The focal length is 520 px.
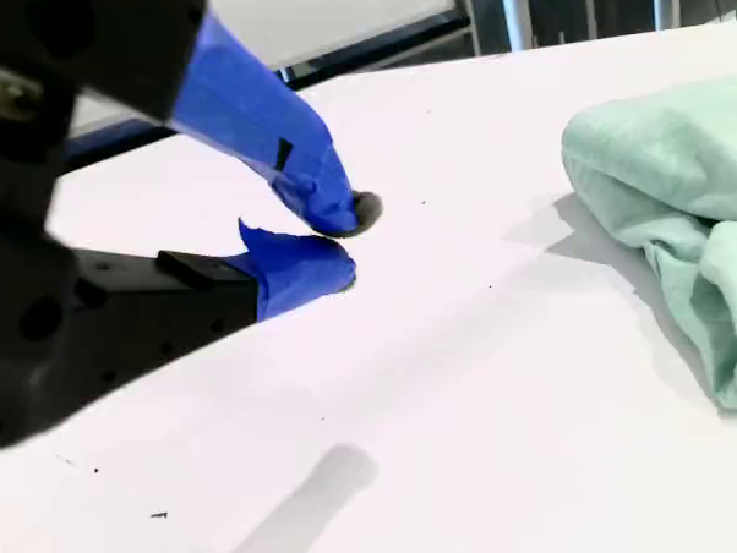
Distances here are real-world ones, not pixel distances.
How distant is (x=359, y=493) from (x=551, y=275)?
10.0cm

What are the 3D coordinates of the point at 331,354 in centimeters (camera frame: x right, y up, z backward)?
(-1.3, -2.9, -18.2)

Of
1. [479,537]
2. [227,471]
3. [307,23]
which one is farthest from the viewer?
[307,23]

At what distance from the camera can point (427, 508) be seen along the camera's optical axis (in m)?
0.117

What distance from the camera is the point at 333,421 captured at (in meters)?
0.151

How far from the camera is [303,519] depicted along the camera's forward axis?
0.125 metres

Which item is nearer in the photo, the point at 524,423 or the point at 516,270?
the point at 524,423

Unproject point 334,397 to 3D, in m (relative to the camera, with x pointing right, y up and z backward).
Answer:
(-0.010, -0.040, -0.161)

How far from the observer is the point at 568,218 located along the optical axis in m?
0.204

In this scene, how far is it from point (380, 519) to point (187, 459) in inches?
2.63

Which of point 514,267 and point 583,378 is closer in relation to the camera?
point 583,378

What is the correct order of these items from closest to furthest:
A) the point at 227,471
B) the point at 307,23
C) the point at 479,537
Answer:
the point at 479,537 → the point at 227,471 → the point at 307,23

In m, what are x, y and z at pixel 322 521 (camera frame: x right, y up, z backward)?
(-0.010, -0.061, -0.123)

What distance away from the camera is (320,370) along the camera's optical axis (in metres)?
0.176

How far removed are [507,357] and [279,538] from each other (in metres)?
0.077

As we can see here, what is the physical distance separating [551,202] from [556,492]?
0.143 metres

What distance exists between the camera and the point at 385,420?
0.145m

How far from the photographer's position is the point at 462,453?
127mm

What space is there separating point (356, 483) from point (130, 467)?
0.074 metres

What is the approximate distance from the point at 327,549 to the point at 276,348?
91 millimetres

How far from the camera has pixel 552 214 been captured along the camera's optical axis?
0.689 ft

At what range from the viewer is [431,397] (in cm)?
14.7

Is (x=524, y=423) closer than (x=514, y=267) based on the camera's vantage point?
Yes
